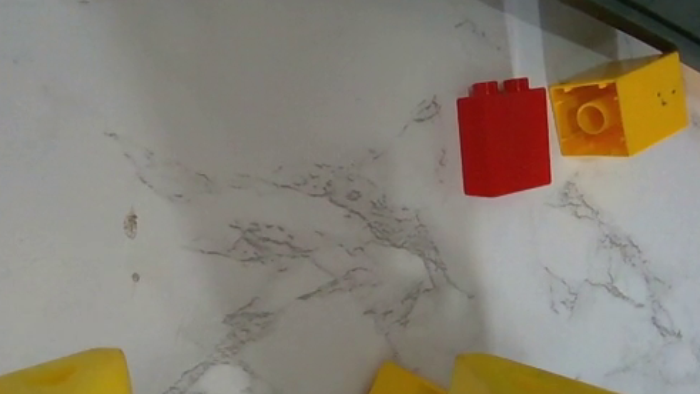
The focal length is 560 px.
If a scanner moves across this frame right to left, which of the yellow lego located at (620,107) or the red lego located at (503,126) gets scanned earlier?
1: the yellow lego
2: the red lego
1
Would choosing the red lego located at (503,126) be an error if the request was for whichever of the red lego located at (503,126) and the yellow lego located at (620,107) is further left in the image?
1: no
2: yes
1
